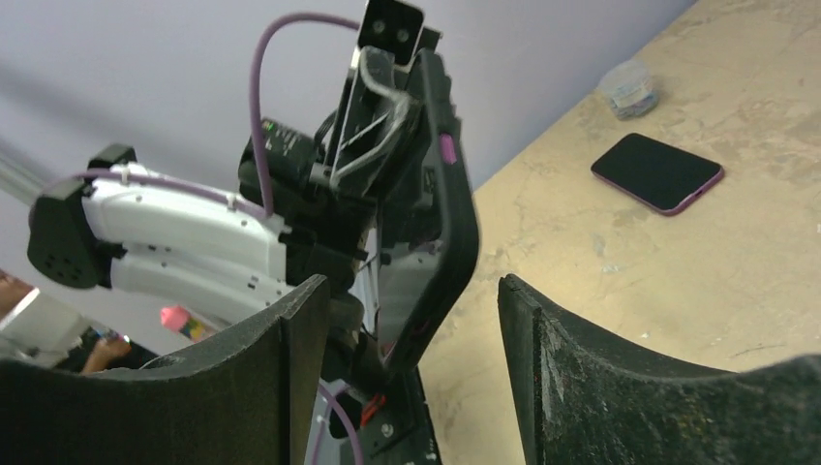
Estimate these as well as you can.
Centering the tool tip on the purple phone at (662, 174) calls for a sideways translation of 10.4 inches right.
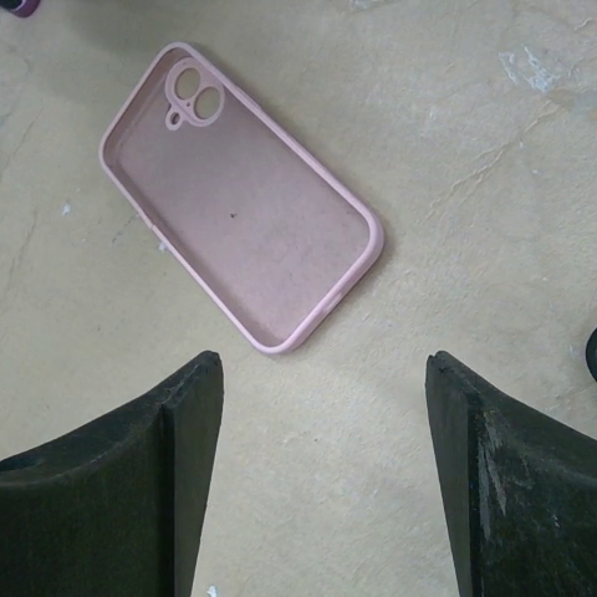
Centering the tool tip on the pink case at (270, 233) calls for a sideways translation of 1.0 inches left.
